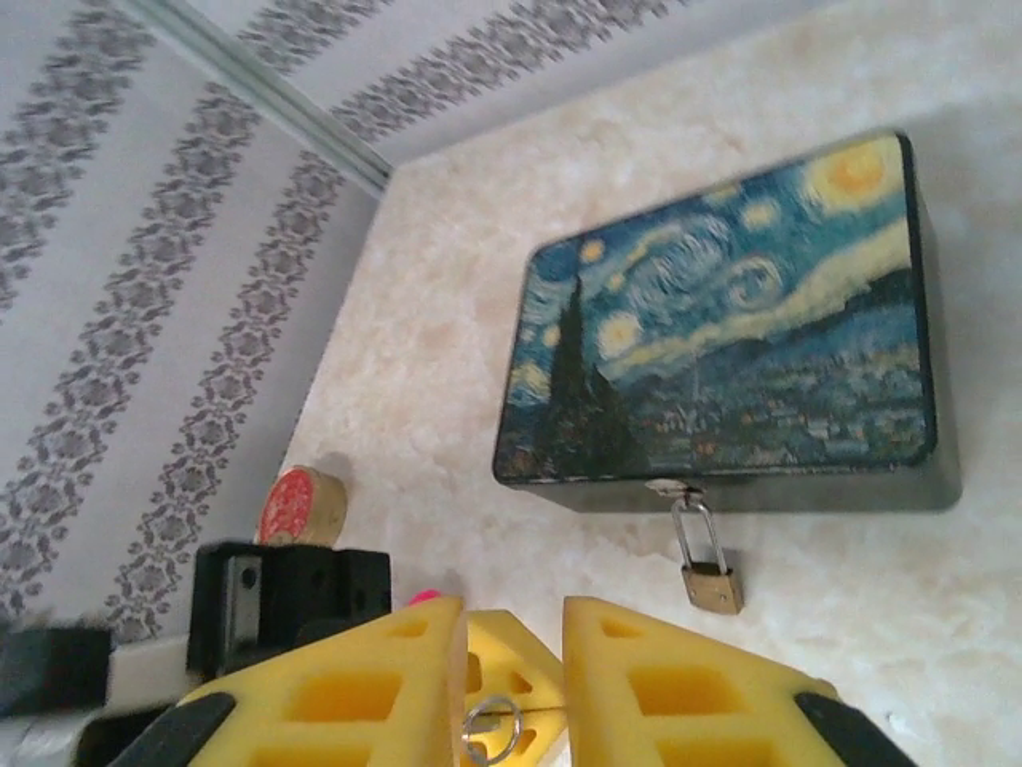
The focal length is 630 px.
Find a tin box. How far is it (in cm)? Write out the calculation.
Location: (735, 318)
Edges: (508, 364), (939, 316)
Apparent span = sqrt((939 - 508)^2 + (364 - 316)^2) = 434 px
Real span ≈ 24.6 cm
Depth = focal length * real span / apparent span = 630 * 24.6 / 434 = 35.7 cm
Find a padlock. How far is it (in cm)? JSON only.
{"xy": [708, 572], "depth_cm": 35.0}
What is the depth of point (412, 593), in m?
0.531
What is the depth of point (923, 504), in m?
0.303
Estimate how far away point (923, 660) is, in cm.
29.2
